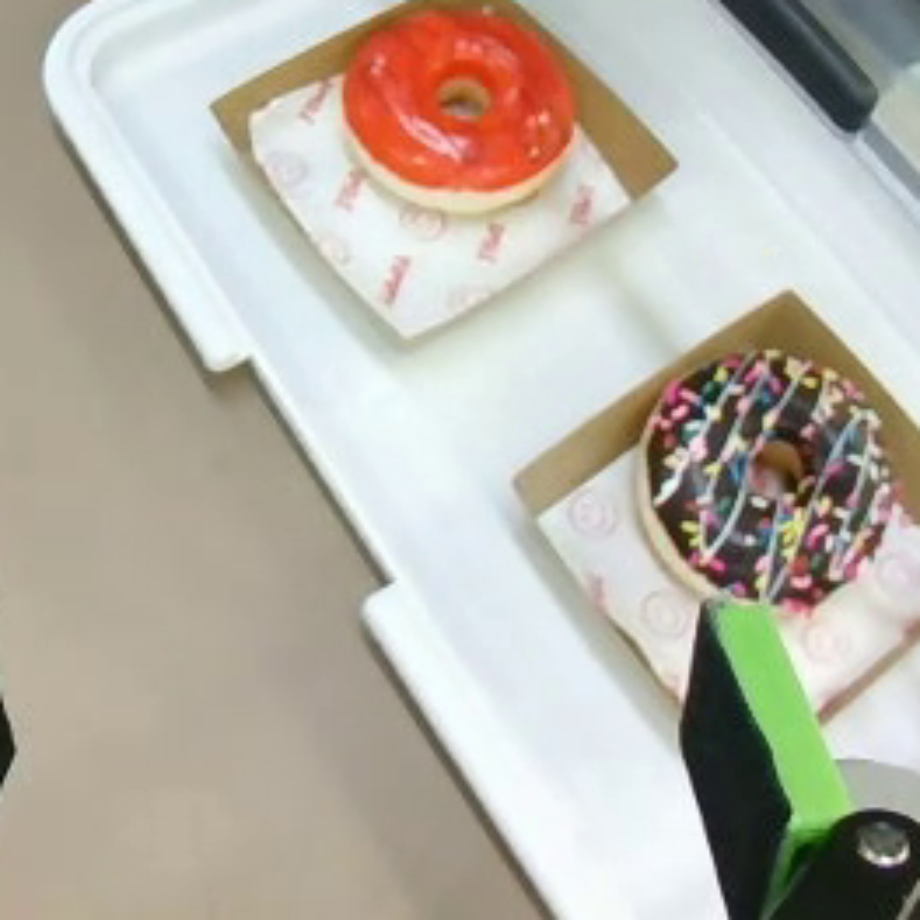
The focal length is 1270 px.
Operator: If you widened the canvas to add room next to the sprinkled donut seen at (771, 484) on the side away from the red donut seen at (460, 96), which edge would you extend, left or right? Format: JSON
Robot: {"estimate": "right"}
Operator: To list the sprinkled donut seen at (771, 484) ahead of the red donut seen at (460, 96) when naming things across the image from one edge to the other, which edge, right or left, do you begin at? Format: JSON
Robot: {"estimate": "right"}
